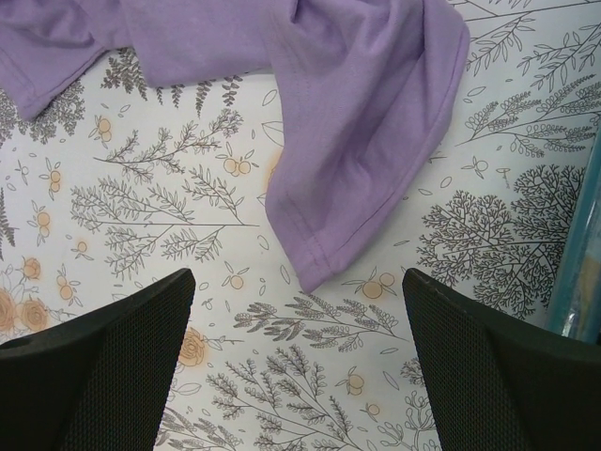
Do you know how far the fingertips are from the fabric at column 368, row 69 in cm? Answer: 9.5
